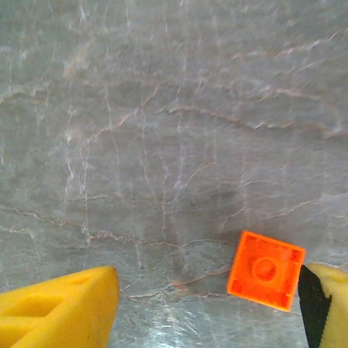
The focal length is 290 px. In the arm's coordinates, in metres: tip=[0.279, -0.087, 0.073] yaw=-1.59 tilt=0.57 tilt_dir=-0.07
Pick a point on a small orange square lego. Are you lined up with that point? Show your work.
Small orange square lego: at (266, 270)
Going straight down, the gripper lands at: (203, 251)
Gap right in the image ≈ 0.031 m
Gap up in the image ≈ -0.008 m
Image right, in the arm's axes = (cos(yaw), sin(yaw)) = (cos(-1.59), sin(-1.59)) = (-0.019, -1.000)
Image up, in the arm's axes = (-sin(yaw), cos(yaw)) = (1.000, -0.019)
Move = gap right * image right + gap up * image up = 0.031 * (-0.019, -1.000) + (-0.008) * (1.000, -0.019) = (-0.009, -0.031) m
Target = tip + move = (0.279, -0.087) + (-0.009, -0.031) = (0.270, -0.118) m
Distance to move = sqrt((-0.009)^2 + (-0.031)^2) = 0.032 m
Lined up (within 0.02 m)? 0.032 >= 0.02, so no
